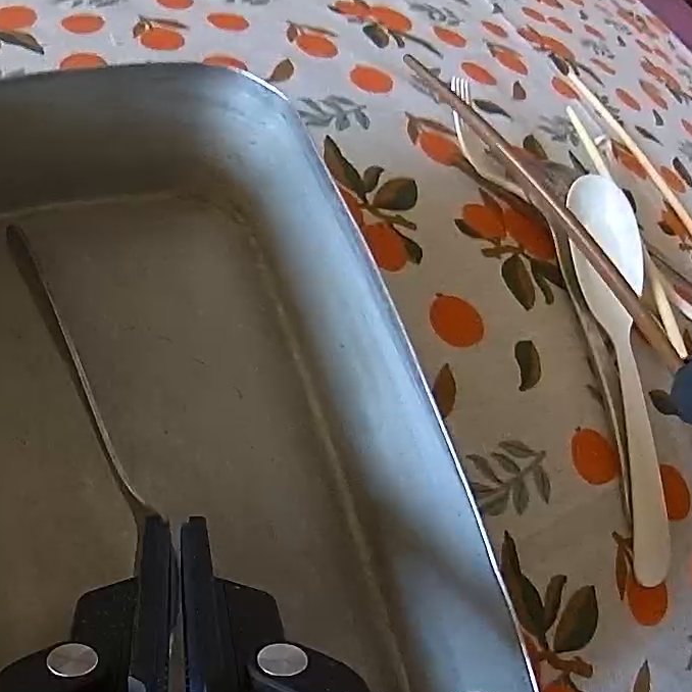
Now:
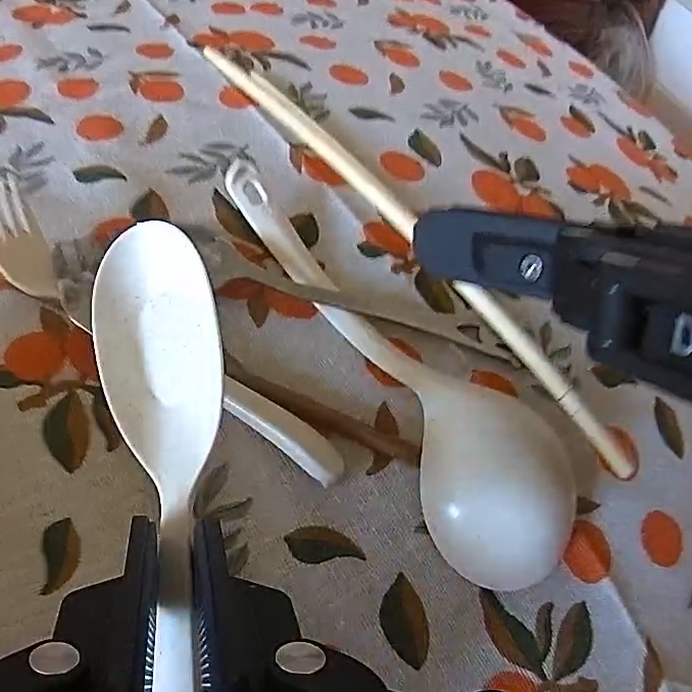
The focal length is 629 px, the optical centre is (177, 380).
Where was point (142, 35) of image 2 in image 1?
[480, 12]
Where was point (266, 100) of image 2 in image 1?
[584, 98]
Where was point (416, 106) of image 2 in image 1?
[673, 140]
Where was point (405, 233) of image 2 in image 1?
[682, 225]
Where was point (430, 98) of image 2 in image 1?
[679, 137]
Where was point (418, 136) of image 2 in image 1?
[677, 162]
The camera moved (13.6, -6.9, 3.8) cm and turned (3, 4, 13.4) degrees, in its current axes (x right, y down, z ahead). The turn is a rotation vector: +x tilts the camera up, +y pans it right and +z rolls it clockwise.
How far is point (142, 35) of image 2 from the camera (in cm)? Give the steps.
In image 1: (480, 12)
Lens distortion: too large to triangulate
Depth by eye ≈ 31.2 cm
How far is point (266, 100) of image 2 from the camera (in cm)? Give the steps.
In image 1: (584, 98)
Lens distortion: too large to triangulate
Depth by eye ≈ 27.6 cm
